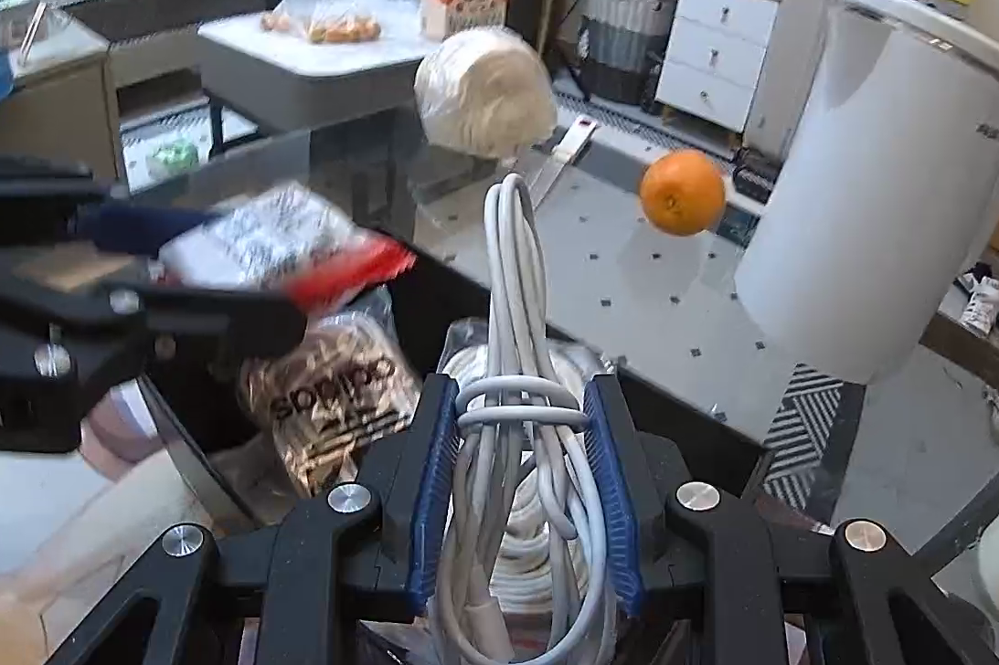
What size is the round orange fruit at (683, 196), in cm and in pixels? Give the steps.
Real size ≈ 6.0 cm
Edge pixels: (667, 155), (698, 231)
Size in pixels = sqrt((698 - 667)^2 + (231 - 155)^2) = 82 px
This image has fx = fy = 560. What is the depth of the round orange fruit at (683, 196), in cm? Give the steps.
Distance from the camera = focal length * real size / size in pixels = 560 * 6.0 / 82 = 41.0 cm
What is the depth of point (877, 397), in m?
0.299
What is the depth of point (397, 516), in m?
0.077
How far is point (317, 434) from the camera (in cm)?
16.5
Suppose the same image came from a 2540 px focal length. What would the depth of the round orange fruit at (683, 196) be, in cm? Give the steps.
Distance from the camera = focal length * real size / size in pixels = 2540 * 6.0 / 82 = 185.9 cm
